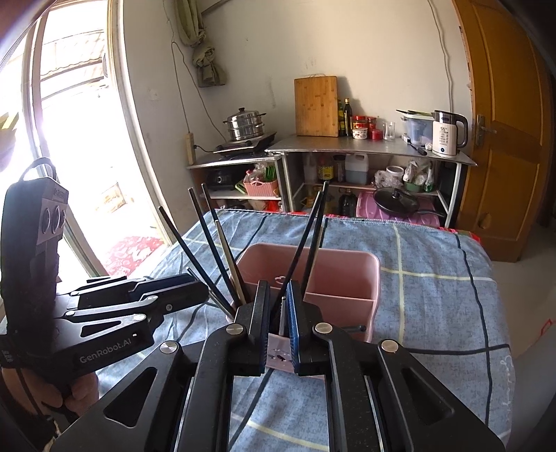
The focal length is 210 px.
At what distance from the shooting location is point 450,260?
0.325 metres

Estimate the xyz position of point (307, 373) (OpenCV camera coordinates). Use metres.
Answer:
(0.012, 0.053, 0.068)

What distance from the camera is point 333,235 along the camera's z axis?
0.453 metres

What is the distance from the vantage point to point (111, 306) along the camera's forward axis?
0.311 ft

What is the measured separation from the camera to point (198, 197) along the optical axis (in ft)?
5.198

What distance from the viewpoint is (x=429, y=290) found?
0.950 feet

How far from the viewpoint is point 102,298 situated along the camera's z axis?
12.0 cm

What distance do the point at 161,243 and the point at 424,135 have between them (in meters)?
2.316

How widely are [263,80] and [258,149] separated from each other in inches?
24.26

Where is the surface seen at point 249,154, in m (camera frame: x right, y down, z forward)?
(-0.165, -0.490, 1.252)

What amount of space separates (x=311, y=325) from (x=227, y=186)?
1530 millimetres

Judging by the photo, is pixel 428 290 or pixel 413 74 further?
pixel 413 74

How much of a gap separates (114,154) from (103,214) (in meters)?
1.320

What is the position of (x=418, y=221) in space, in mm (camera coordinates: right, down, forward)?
(823, -71, 1039)

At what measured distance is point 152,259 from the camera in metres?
1.626

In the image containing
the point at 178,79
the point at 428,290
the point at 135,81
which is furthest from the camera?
the point at 178,79

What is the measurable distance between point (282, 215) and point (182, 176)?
1.150 m

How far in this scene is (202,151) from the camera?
4.925 feet

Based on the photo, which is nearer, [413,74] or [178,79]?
[413,74]

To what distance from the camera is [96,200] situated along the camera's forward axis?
274.9 centimetres

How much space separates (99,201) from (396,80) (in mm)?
4391

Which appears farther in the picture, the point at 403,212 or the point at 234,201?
the point at 234,201

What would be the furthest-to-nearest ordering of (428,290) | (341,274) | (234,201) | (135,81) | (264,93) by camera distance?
(234,201)
(264,93)
(135,81)
(428,290)
(341,274)
